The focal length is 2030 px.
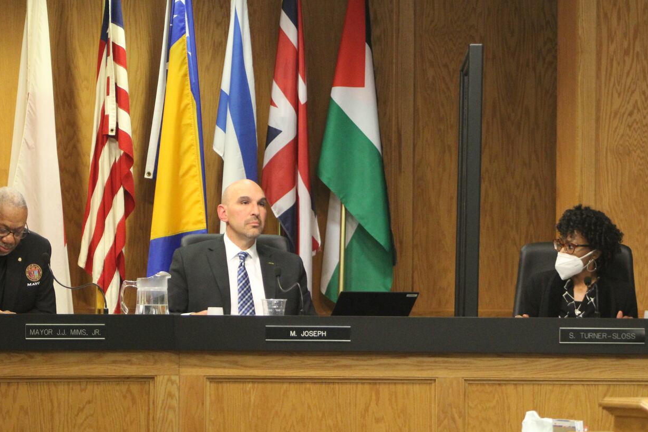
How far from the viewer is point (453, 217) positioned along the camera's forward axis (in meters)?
11.4

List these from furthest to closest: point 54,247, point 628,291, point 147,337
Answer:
point 54,247 → point 628,291 → point 147,337

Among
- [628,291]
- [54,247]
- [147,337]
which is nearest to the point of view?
[147,337]

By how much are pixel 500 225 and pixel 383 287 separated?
3.28ft

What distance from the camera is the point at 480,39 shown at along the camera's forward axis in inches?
444

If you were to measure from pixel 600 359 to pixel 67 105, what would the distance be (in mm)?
4640

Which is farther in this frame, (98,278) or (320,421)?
(98,278)

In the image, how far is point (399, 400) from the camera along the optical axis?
646 centimetres

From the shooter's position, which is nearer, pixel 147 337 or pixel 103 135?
pixel 147 337

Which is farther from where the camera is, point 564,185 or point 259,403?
point 564,185

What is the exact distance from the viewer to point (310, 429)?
20.8 ft

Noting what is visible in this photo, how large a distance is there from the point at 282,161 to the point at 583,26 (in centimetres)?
170

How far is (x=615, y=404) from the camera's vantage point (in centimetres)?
300

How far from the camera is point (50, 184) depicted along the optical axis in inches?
393

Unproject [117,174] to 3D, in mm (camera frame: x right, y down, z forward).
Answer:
(-1033, -209, 10145)

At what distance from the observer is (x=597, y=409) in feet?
21.6

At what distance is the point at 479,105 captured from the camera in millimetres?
7176

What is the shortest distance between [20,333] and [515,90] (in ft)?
18.6

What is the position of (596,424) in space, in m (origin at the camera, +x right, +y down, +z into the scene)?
(0.87, 0.67, 6.48)

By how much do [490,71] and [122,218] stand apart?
240cm

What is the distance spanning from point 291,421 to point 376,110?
4.56 meters

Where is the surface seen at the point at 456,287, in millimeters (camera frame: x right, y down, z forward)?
(471, 253, 7212)

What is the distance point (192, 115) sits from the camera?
10.3m
